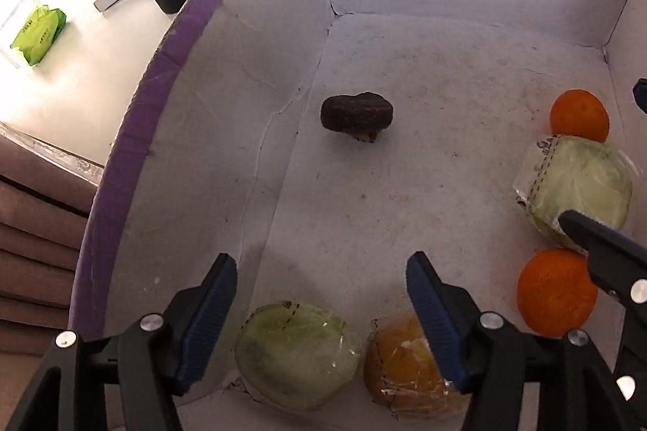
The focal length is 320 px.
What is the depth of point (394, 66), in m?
0.216
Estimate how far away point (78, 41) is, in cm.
37.5
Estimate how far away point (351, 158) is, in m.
0.199
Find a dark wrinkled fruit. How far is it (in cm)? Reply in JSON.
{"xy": [359, 115], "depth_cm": 17.7}
